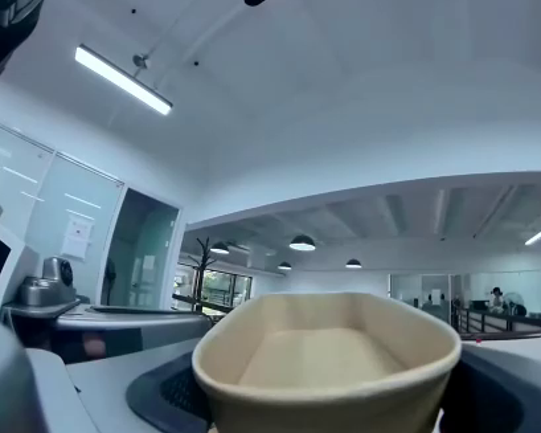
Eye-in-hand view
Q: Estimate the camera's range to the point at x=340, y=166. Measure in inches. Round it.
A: 70 in
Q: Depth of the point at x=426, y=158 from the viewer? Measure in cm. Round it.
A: 124 cm
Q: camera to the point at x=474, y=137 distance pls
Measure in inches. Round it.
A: 40 in
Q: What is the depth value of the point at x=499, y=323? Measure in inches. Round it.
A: 54 in
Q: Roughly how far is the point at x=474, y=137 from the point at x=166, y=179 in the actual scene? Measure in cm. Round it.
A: 392 cm
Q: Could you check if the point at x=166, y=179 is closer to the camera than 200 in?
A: yes
